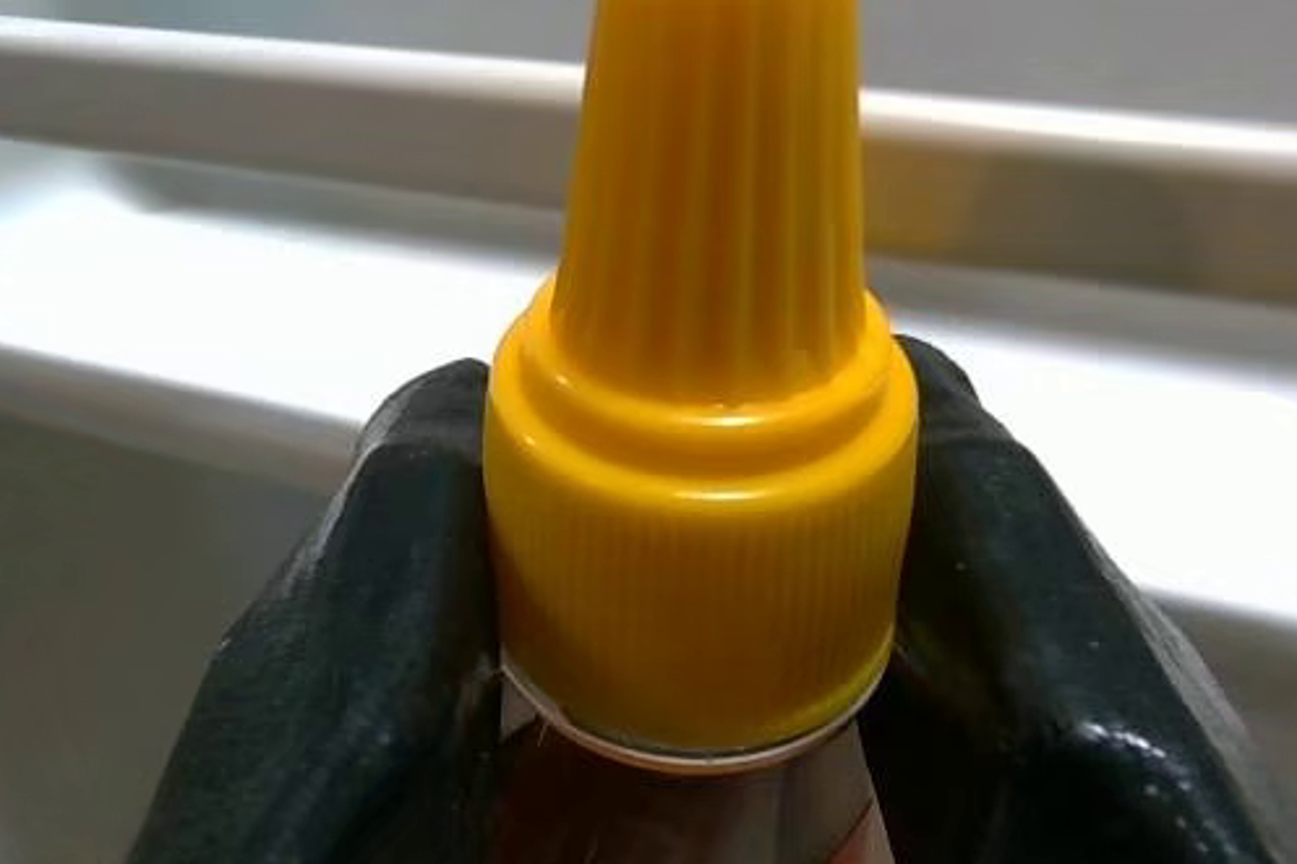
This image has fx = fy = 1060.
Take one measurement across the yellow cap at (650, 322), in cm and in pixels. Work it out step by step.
True size ≈ 2.3 cm
Opposite edges: (518, 322), (885, 322)
Apparent size = 885 − 518 = 367 px
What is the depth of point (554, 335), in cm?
6.5
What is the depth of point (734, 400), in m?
0.060
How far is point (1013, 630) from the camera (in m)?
0.060
